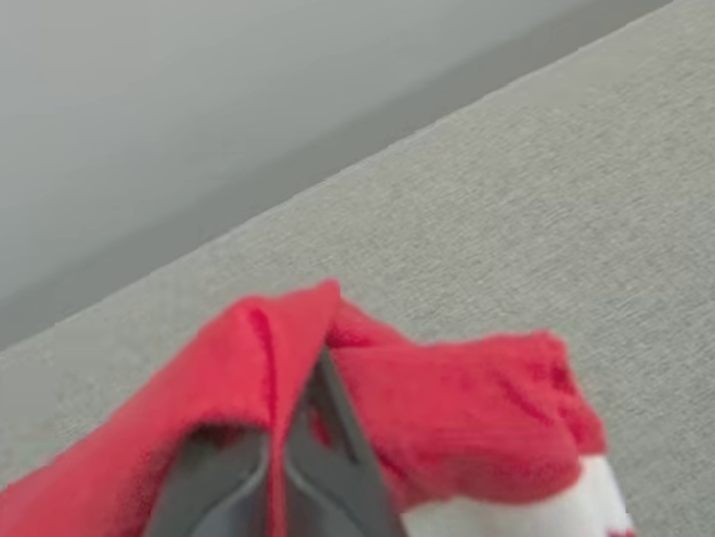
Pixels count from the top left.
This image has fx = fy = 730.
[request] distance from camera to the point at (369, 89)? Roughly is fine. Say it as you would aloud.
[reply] Twenty-six inches.
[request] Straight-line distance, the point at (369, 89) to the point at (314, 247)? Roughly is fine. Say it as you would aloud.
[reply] Thirteen inches.
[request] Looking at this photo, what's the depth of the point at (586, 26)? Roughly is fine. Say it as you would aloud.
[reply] Thirty inches.
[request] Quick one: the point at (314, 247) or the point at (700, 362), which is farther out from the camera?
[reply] The point at (314, 247).
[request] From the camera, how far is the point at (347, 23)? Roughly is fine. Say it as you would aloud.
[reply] Twenty-three inches.
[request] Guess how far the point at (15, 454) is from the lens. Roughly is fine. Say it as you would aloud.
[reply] Twelve inches.
